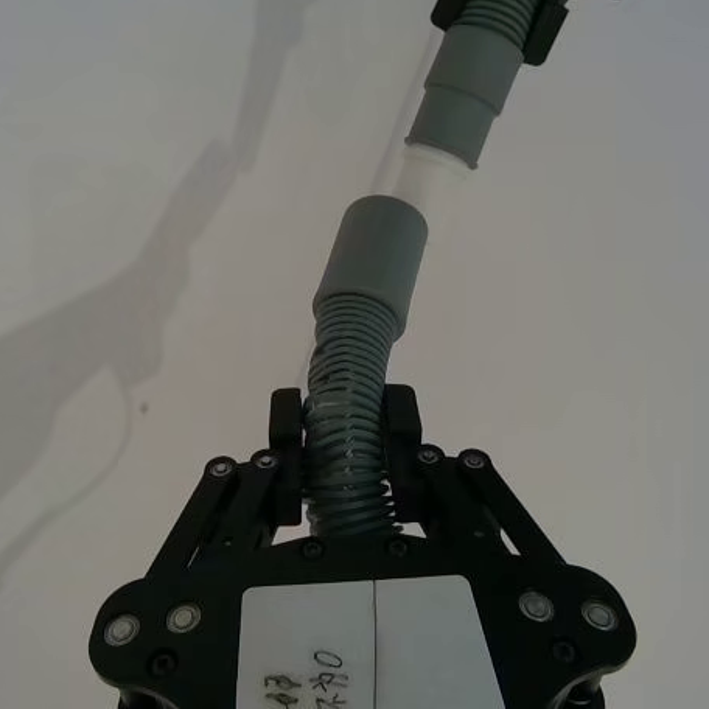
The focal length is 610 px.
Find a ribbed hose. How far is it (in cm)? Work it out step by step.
Pixel: (350, 502)
Endpoints: (305, 414), (380, 415)
Size in pixels = √((380 − 305)² + (415 − 414)²) = 75 px
Real size ≈ 2.0 cm
Distance = focal length × real size / size in pixels = 610 × 2.0 / 75 = 16.3 cm
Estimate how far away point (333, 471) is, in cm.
15.4
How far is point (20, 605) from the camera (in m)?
0.239
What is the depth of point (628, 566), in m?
0.391
